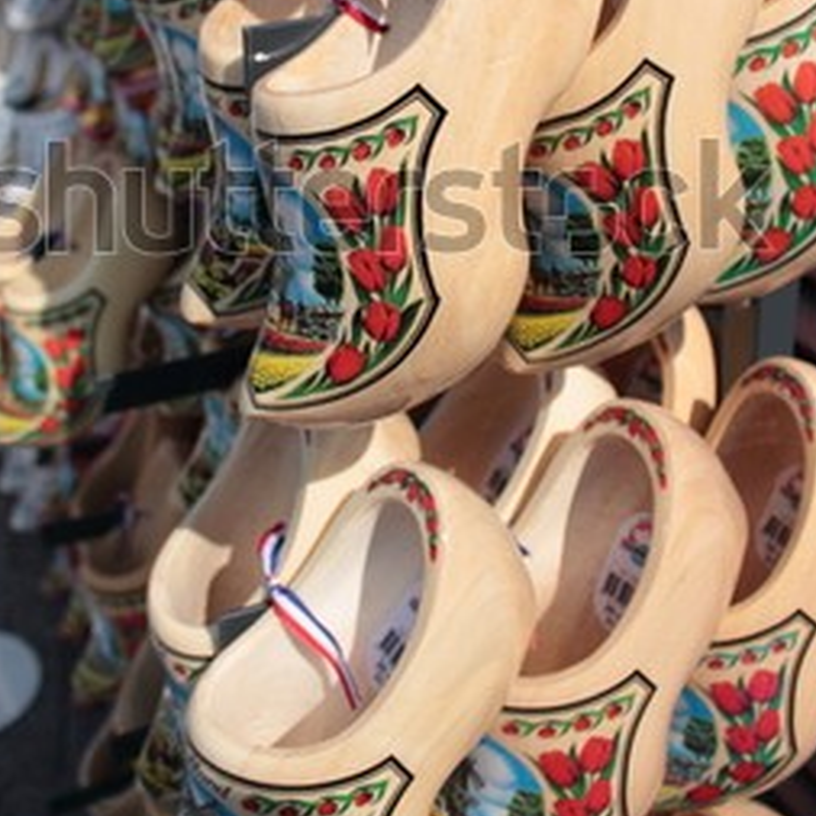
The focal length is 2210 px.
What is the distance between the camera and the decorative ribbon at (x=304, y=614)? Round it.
Roughly 34 inches
